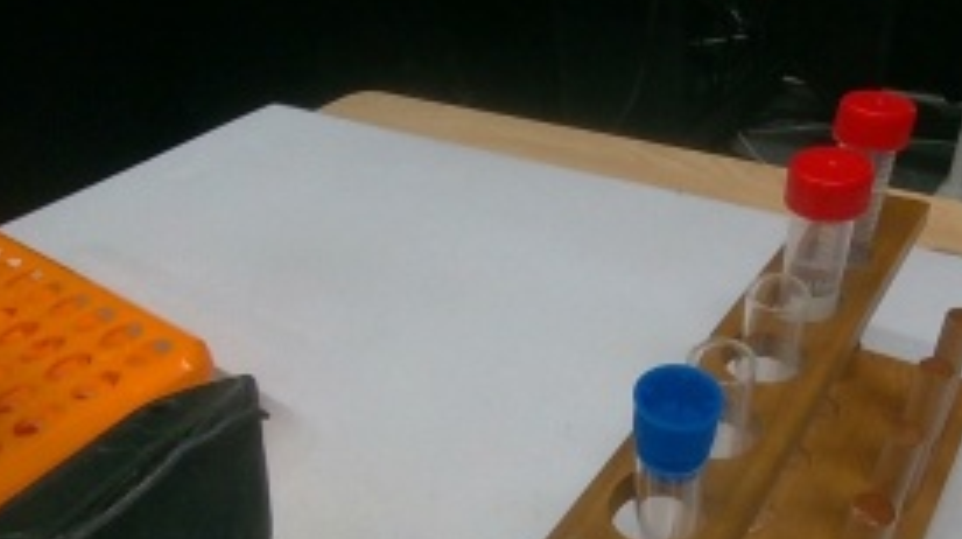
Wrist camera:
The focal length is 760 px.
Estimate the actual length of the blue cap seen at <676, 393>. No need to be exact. It comes to about 2 cm.
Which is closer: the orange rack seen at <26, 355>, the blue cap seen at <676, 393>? The blue cap, I think.
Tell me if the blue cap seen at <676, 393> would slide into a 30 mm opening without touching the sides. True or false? True.
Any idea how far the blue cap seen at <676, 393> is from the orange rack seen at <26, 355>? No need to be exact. Looks like 29 cm.
